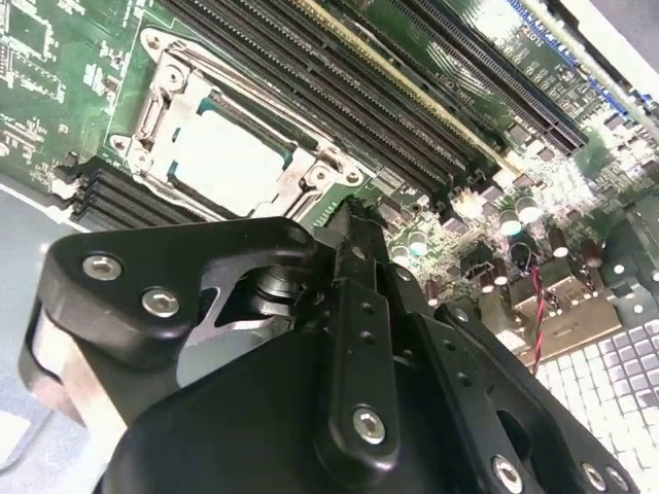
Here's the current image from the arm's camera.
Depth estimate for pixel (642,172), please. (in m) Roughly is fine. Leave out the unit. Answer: 0.16
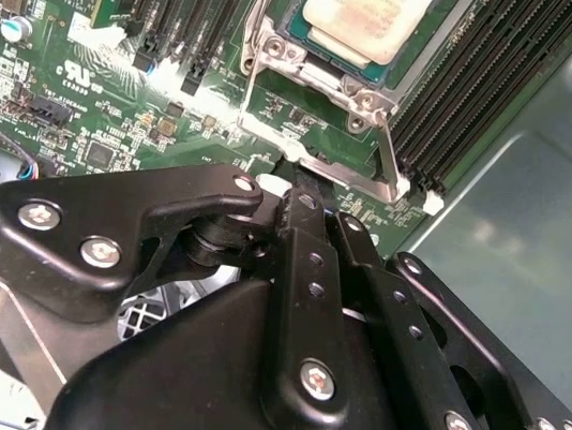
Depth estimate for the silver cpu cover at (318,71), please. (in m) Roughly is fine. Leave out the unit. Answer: 0.18
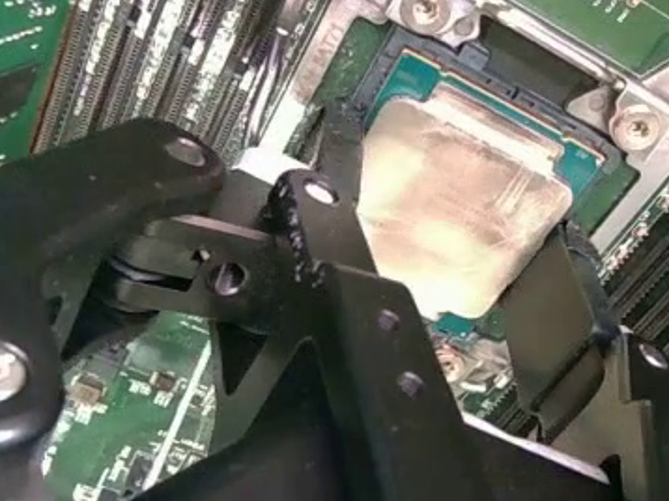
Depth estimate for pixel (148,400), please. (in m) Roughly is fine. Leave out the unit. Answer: 0.20
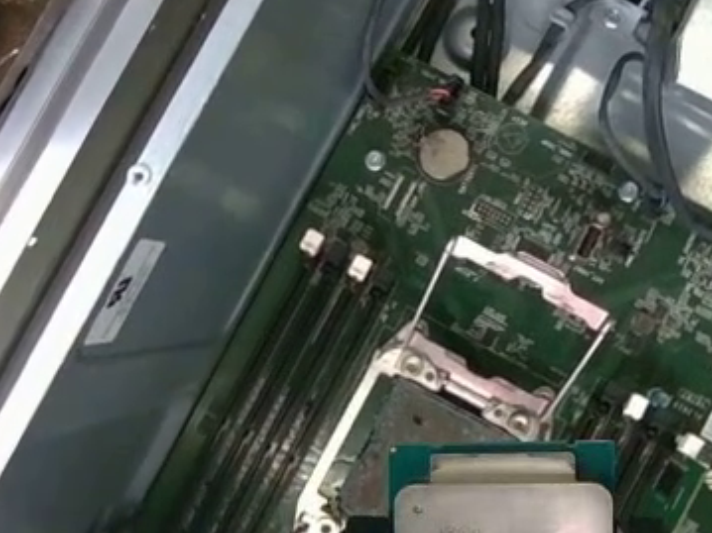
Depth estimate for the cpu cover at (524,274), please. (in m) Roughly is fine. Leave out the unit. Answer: 0.30
